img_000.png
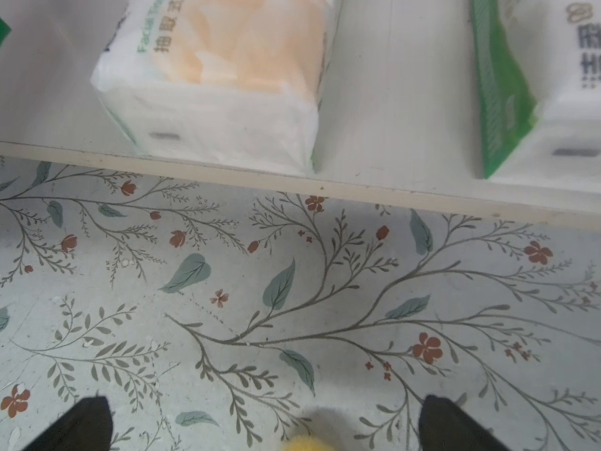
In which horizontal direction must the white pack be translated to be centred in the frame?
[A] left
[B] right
[B] right

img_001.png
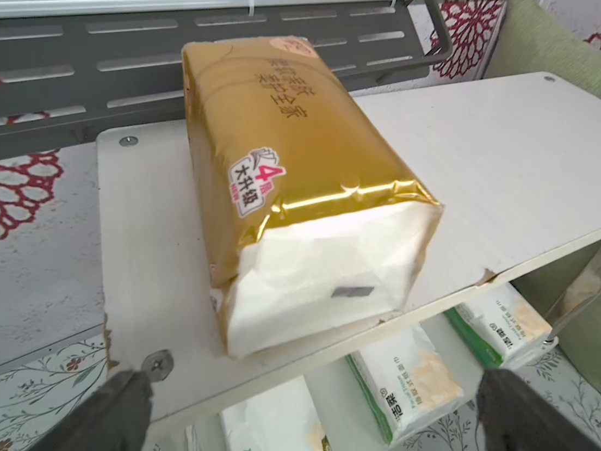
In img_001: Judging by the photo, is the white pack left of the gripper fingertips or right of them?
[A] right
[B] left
[A] right

